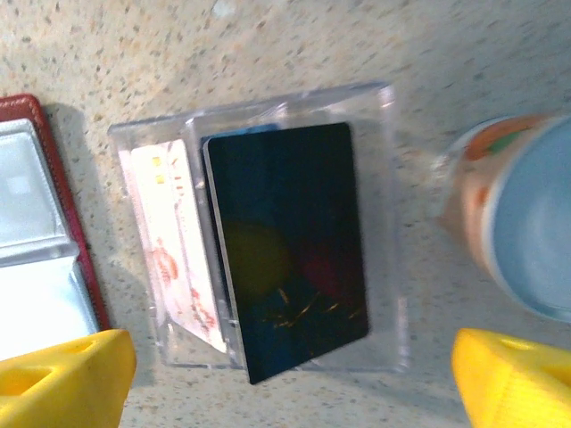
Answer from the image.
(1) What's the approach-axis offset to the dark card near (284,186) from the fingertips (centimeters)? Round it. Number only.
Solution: 5
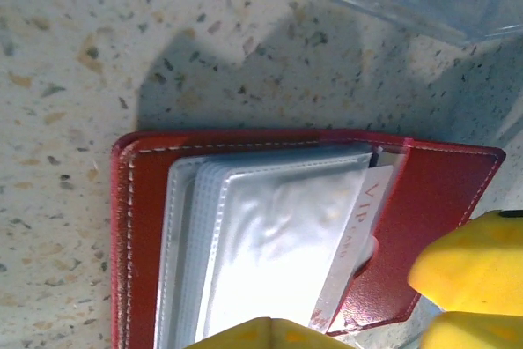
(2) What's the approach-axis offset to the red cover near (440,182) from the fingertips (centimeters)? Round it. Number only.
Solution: 7
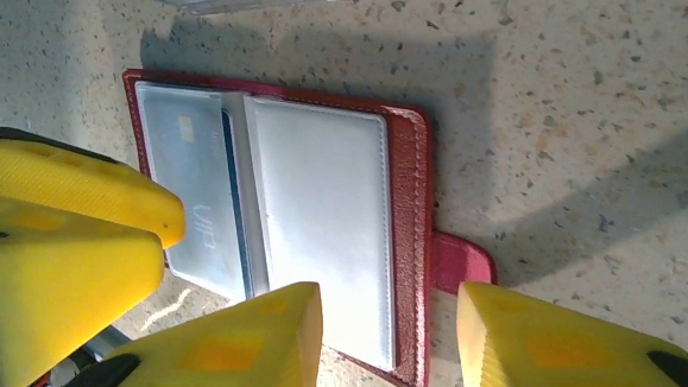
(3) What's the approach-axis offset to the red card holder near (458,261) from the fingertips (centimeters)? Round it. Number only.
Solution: 4
